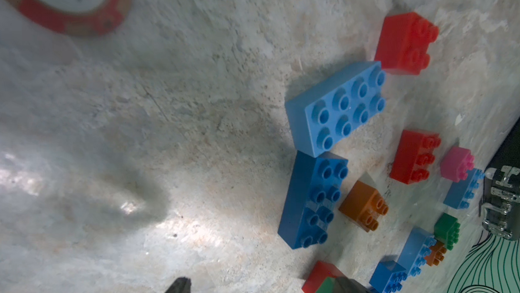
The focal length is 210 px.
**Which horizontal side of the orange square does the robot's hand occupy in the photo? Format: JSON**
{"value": "left"}

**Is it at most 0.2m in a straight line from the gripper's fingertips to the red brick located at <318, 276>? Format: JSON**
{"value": true}

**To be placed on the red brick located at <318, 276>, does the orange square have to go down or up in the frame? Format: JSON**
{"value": "down"}

